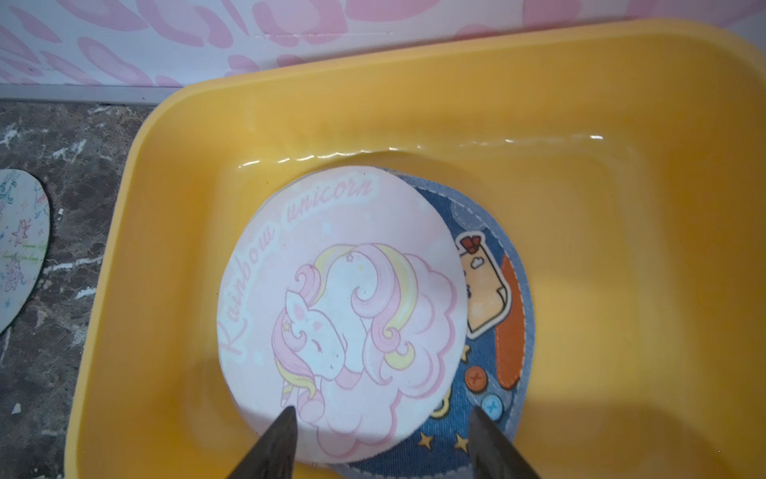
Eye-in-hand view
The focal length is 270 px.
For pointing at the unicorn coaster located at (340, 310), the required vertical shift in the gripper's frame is down.
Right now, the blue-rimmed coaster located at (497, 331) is 100 mm from the gripper tips.
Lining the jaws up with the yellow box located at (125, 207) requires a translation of 166 mm left and 29 mm up.
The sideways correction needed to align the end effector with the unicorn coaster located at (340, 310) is 31 mm left.
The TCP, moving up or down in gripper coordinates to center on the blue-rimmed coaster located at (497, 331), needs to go 34 mm down.
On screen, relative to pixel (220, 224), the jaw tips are lower.
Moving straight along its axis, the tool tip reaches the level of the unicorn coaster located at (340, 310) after 78 mm.
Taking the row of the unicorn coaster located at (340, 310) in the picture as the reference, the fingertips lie below it.
